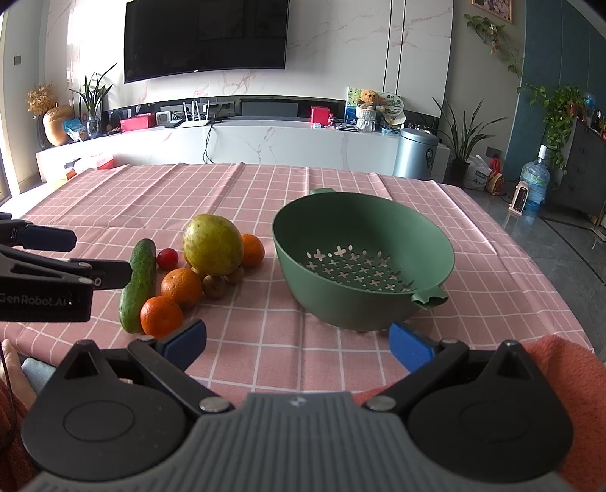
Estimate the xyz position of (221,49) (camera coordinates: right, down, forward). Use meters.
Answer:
(-0.512, -1.357, 1.465)

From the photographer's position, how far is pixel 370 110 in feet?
5.571

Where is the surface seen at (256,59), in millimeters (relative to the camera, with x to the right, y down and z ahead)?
(-279, -1275, 1523)

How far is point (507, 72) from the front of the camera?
1.477 metres

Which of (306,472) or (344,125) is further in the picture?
(344,125)

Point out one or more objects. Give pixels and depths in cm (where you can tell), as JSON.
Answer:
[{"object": "long white marble console", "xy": [264, 142], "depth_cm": 171.8}, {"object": "dark wall-mounted television", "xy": [204, 38], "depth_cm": 140.3}, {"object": "grey bin", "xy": [414, 151], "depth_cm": 149.8}, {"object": "green colander", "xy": [363, 260], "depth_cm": 37.8}, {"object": "water bottle", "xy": [534, 181]}]

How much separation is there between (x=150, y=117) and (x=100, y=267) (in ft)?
7.080

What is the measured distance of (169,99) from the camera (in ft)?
5.685

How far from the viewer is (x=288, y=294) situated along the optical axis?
318 mm

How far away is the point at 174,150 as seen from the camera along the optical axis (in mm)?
1717

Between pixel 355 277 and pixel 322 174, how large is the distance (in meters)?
0.373

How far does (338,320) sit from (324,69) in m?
1.923

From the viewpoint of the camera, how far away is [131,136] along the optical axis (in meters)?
1.638

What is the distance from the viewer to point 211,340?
0.259 metres

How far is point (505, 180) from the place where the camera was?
2.017 m

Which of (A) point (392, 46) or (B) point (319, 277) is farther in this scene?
(A) point (392, 46)

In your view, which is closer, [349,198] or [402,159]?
[349,198]

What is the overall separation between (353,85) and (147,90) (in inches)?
60.73
